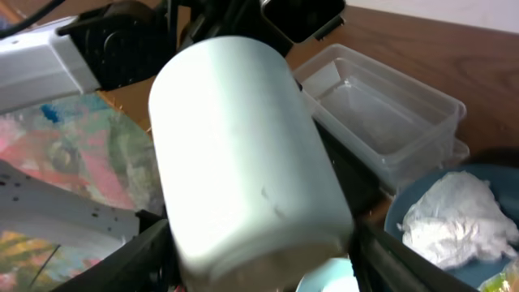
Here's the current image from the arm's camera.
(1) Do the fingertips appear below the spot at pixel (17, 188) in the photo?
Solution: yes
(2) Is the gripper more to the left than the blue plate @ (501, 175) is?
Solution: yes
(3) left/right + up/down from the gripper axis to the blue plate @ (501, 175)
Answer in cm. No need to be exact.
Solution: right 29 cm; down 9 cm
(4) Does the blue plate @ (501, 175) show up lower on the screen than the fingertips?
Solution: no
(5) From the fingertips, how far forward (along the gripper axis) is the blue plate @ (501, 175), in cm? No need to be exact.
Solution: around 20 cm
